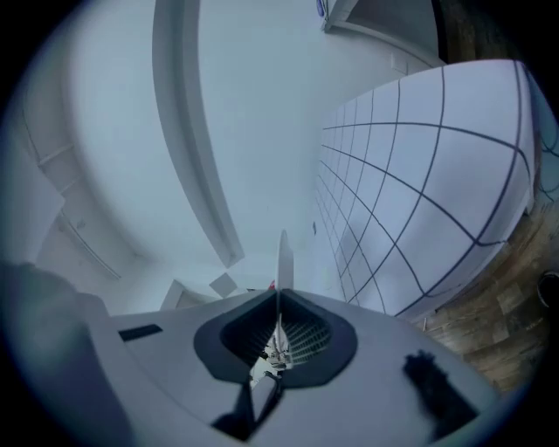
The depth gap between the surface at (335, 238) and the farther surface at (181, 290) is seventy-seven centimetres.
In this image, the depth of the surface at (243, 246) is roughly one hundred four centimetres.
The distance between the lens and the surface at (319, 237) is fifty-four centimetres.
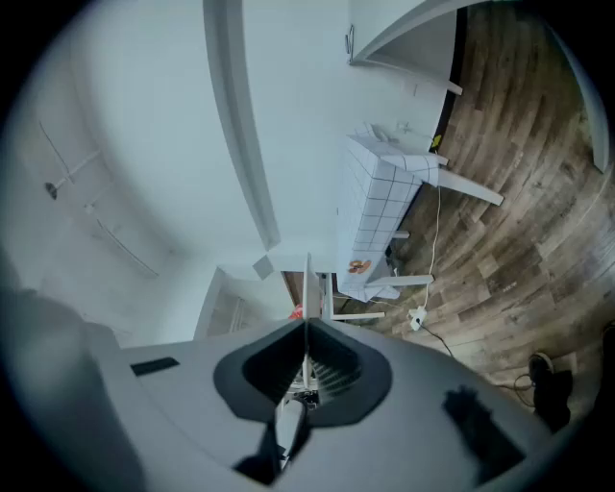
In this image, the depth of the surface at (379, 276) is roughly eighty-five centimetres.
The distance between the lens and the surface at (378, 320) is one hundred sixty-three centimetres.
